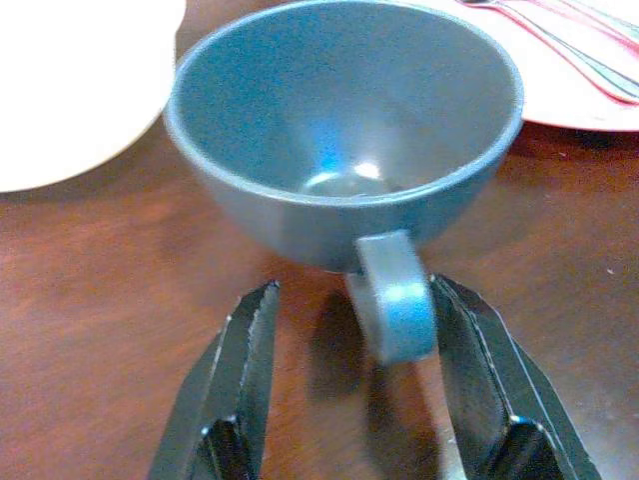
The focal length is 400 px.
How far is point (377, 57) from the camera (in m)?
0.152
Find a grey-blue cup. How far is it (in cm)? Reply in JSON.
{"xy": [345, 150], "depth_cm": 17.2}
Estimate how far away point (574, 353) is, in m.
0.134
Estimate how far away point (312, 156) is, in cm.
17.1
